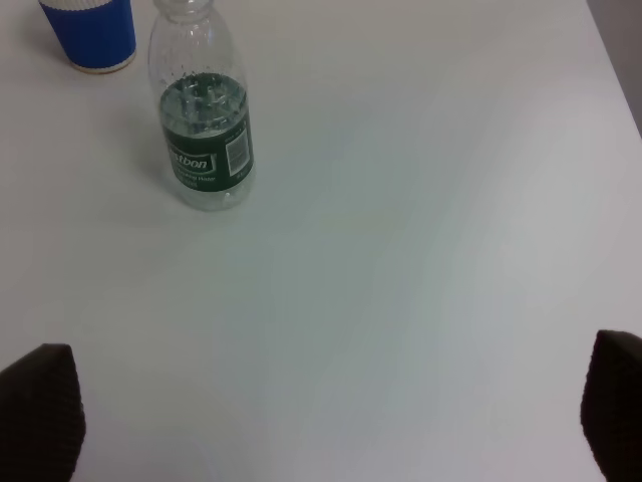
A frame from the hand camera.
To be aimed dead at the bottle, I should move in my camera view up.
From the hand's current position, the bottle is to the left.
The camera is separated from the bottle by 36.1cm.
